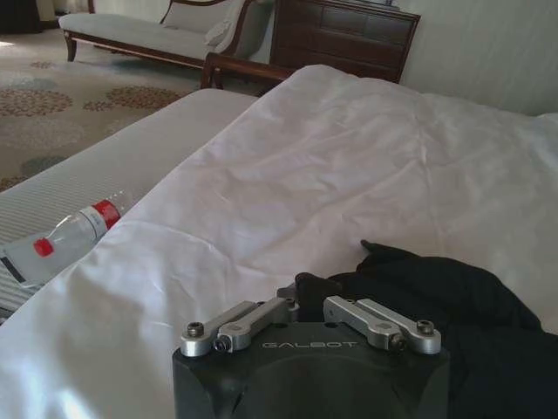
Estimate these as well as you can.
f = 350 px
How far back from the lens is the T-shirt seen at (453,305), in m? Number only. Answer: 0.414
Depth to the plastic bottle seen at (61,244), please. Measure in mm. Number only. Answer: 623
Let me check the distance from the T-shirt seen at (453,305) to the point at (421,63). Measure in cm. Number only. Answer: 336.3
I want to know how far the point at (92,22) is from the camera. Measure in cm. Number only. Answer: 304.1
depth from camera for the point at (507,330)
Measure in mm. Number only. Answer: 375
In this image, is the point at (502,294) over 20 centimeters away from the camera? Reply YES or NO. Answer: YES
